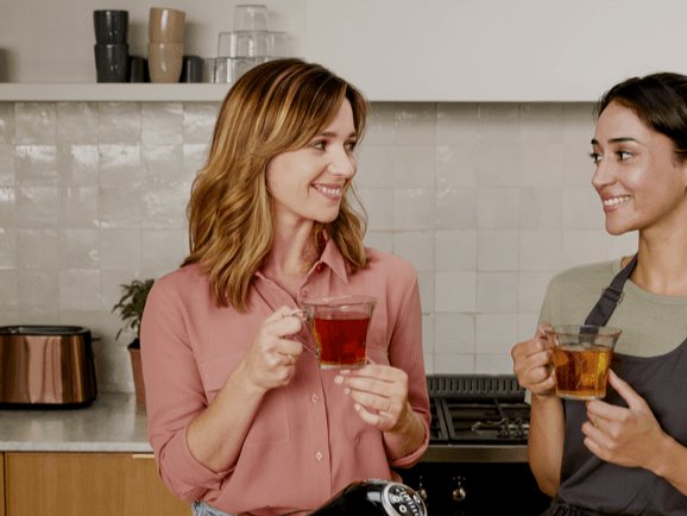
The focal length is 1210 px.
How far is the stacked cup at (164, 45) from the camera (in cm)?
326.0
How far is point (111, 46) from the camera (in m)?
3.254
